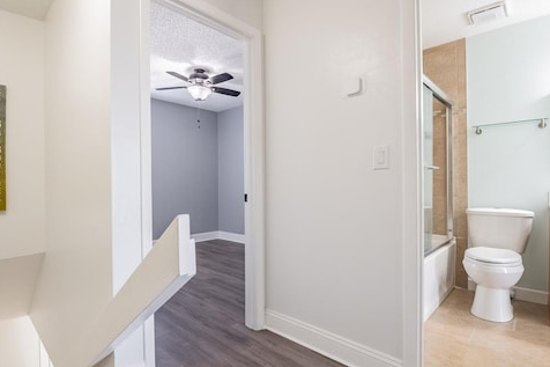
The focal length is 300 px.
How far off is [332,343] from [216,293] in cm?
141

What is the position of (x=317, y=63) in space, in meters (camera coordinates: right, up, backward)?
(0.26, 0.77, -1.98)

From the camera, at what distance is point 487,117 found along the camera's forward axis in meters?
3.11

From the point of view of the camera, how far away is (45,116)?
2283mm

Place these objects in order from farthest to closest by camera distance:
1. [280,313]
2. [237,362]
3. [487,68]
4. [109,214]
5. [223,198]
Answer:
[223,198], [487,68], [280,313], [237,362], [109,214]

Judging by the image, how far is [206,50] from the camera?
3.19 meters

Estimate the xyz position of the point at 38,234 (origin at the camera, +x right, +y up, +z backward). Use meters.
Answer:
(-1.94, -0.42, -2.27)

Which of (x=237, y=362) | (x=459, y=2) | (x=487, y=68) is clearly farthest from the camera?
(x=487, y=68)

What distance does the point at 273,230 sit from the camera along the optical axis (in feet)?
7.28

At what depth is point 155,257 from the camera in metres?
0.69

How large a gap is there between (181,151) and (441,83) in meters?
4.05

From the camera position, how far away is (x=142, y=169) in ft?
4.97

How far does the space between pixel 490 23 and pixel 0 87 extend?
4163 mm

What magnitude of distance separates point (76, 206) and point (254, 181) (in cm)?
117

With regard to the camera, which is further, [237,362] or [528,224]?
[528,224]

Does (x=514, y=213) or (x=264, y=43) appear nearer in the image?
(x=264, y=43)

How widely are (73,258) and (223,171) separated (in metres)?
4.20

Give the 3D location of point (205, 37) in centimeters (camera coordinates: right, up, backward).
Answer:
(-70, 143, -292)

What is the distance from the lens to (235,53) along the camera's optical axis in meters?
3.33

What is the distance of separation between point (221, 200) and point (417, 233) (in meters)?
4.71

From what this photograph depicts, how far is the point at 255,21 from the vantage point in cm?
222

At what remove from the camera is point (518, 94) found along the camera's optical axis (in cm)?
300

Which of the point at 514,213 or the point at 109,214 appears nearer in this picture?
the point at 109,214
